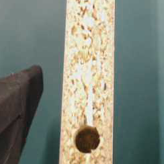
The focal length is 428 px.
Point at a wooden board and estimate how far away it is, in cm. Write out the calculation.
Location: (90, 36)
Opposite edges: (64, 52), (113, 52)
Span in the image = 113 - 64 = 49 px
True span ~ 1.5 cm
Distance from the camera = focal length * true span / span in the image = 428 * 1.5 / 49 = 13.1 cm
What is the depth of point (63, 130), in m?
0.125
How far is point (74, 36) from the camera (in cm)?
13.3
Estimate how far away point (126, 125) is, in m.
0.180
